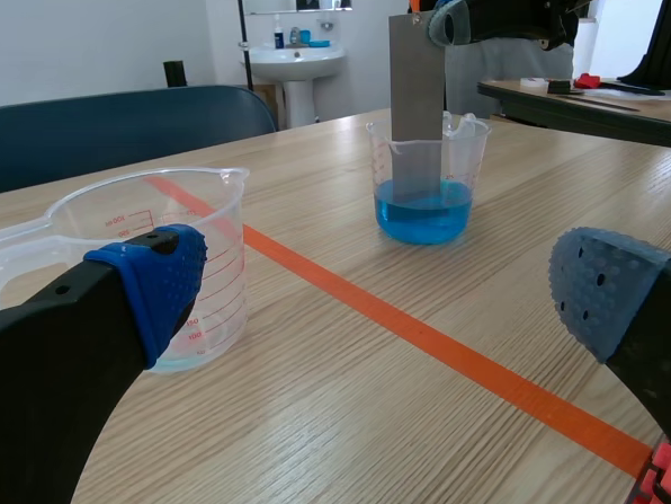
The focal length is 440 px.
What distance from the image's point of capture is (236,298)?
0.240 meters

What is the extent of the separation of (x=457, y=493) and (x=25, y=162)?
630mm

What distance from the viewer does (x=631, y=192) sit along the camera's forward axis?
44.9 centimetres

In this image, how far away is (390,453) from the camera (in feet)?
0.603

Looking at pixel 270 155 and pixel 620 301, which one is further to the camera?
pixel 270 155

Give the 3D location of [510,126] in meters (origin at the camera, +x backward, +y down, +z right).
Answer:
(-0.731, -0.208, 0.290)

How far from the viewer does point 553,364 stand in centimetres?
22.8

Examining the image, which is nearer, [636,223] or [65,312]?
[65,312]

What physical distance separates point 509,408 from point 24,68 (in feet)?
6.626

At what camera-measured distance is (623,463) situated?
17.7cm

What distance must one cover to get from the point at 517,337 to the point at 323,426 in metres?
0.123

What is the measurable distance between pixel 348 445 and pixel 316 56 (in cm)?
214.8

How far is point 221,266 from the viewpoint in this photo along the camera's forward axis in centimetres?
21.7

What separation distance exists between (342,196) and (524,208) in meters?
0.176

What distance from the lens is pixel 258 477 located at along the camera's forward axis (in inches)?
6.90

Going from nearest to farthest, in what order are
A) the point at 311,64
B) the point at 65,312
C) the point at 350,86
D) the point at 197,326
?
1. the point at 65,312
2. the point at 197,326
3. the point at 311,64
4. the point at 350,86

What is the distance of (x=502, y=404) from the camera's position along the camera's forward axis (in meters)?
0.205

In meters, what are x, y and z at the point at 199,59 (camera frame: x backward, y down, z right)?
(-1.978, -0.865, -0.609)

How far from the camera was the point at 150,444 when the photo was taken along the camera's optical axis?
0.190 meters

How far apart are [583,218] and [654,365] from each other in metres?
0.358

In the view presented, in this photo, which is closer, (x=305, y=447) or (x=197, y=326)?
(x=305, y=447)

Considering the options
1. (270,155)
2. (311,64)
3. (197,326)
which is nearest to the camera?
(197,326)

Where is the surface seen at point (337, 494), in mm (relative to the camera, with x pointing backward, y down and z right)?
(-168, 93, 1)
